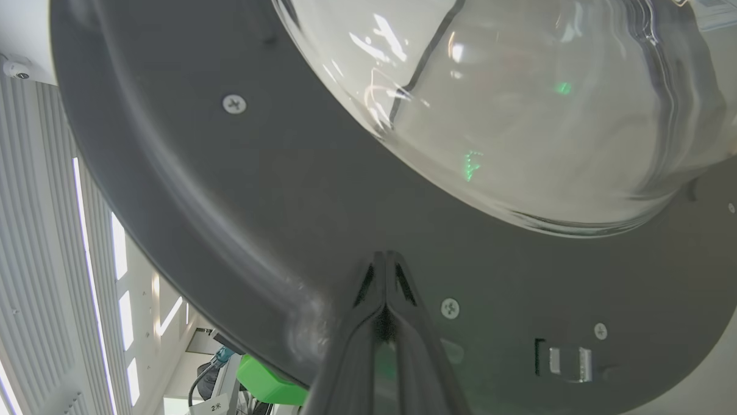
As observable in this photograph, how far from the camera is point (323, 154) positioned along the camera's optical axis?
0.423 ft

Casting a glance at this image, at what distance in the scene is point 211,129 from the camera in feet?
0.38

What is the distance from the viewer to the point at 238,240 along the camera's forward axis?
4.32 inches

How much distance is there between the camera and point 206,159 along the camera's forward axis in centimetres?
11.3

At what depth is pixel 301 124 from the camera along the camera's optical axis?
0.13 meters

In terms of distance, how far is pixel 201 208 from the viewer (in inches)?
4.26

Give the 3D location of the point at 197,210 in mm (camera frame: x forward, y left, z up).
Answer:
(109, 62, -1)

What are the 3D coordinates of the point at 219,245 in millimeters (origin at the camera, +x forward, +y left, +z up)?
(109, 55, -14)

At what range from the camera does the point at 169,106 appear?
0.12 m

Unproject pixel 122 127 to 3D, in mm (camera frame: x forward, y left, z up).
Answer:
(112, 91, 30)

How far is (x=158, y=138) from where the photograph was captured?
4.34 inches

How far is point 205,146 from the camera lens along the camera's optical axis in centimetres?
11.4
